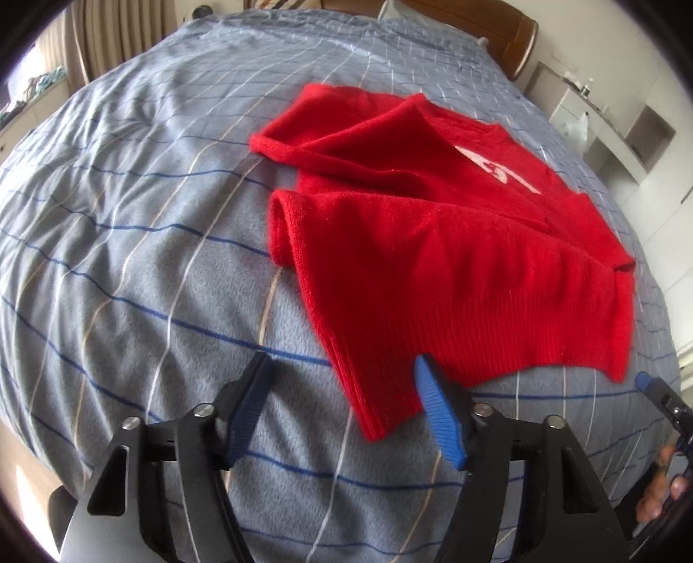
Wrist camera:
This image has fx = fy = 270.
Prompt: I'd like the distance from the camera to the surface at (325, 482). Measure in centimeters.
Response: I'd say 9 centimetres.

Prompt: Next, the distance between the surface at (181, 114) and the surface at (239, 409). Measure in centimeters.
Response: The distance is about 30 centimetres.

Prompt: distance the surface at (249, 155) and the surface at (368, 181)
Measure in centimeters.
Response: The distance is about 9 centimetres.

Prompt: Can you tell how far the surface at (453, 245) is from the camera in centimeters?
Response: Somewhere near 13 centimetres.

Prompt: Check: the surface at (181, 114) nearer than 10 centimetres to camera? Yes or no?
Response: No

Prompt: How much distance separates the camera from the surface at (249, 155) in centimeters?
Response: Somewhere near 17 centimetres.

